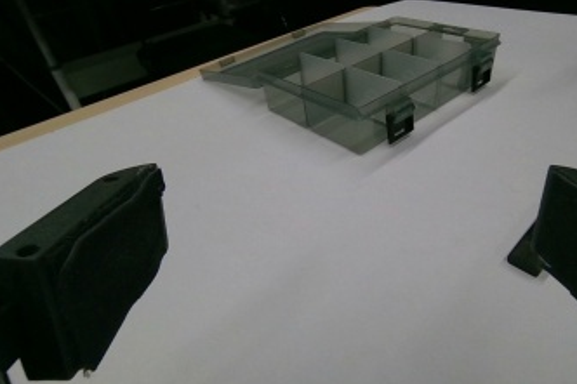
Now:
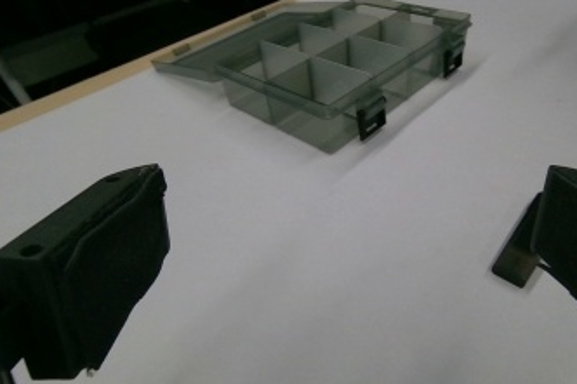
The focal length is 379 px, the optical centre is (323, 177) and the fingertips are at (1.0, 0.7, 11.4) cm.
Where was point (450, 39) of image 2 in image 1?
[479, 55]
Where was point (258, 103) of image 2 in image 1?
[295, 108]
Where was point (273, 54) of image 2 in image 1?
[311, 65]
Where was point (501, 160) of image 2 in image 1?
[523, 165]
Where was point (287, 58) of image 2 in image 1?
[324, 67]
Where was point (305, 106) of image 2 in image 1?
[338, 109]
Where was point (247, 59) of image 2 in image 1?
[287, 70]
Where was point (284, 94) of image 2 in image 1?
[319, 98]
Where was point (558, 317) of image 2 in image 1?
[571, 304]
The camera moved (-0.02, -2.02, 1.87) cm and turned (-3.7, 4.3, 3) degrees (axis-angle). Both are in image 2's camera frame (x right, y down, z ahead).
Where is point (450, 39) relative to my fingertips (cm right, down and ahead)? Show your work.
In image 1: (479, 55)
Lens distortion: small
Corrected for the turn = (479, 55) rotated by (3.7, -4.3, -3) degrees = (443, 24)
Disparity in y = 24 - 39 = -15 px
Pixels from centre = 24 - 177 = -153 px
Depth = (focal length * move down - pixels from centre * move ahead) / disparity = (379 * (-2.02) - (-153) * 1.87) / (-15) = (-765.58 - (-286.11)) / (-15) = -479.47 / (-15) = 32.0 cm
Right of the camera ~ 10.9 cm
Down from the camera ~ -11.8 cm
Offset = (right, down, depth) - fingertips = (10.9, -11.8, 32.0) - (1.0, 0.7, 11.4) = (9.9, -12.5, 20.6) cm
Between the fingers? no
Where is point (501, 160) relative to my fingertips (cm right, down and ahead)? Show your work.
In image 1: (523, 165)
Lens distortion: small
Corrected for the turn = (523, 165) rotated by (3.7, -4.3, -3) degrees = (487, 132)
Disparity in y = 132 - 160 = -28 px
Pixels from centre = 132 - 177 = -45 px
Depth = (focal length * move down - pixels from centre * move ahead) / disparity = (379 * (-2.02) - (-45) * 1.87) / (-28) = (-765.58 - (-84.15)) / (-28) = -681.43 / (-28) = 24.3 cm
Right of the camera = (x - centre x) * depth / focal length = (501 - 323) * 24.3 / 379 = 11.4 cm
Down from the camera = (y - centre y) * depth / focal length = (160 - 177) * 24.3 / 379 = -1.1 cm
Offset = (right, down, depth) - fingertips = (11.4, -1.1, 24.3) - (1.0, 0.7, 11.4) = (10.4, -1.8, 12.9) cm
Between the fingers? no
